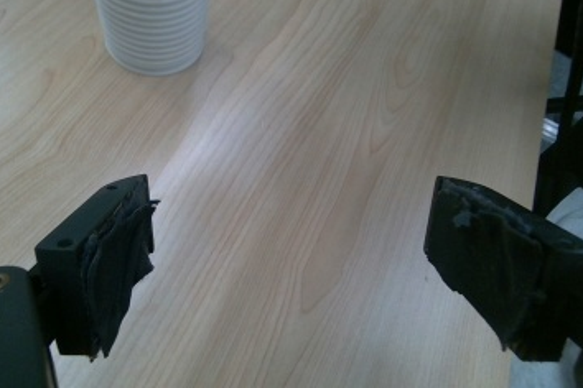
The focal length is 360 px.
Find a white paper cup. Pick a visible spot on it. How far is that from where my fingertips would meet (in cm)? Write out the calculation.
Where the fingertips would meet: pixel (285, 211), depth: about 11.2 cm
White paper cup: pixel (152, 22), depth: about 21.7 cm
Ahead = object depth - fingertip depth = 21.7 - 11.2 = 10.5 cm
Right of the fingertips: about -7.2 cm
Down from the fingertips: about -11.0 cm
Straight-line distance = sqrt(ahead^2 + right^2 + down^2) = sqrt(10.5^2 + (-7.2)^2 + (-11.0)^2) = 16.8 cm
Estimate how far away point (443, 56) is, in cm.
32.3
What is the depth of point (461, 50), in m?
0.33
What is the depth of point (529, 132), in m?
0.30
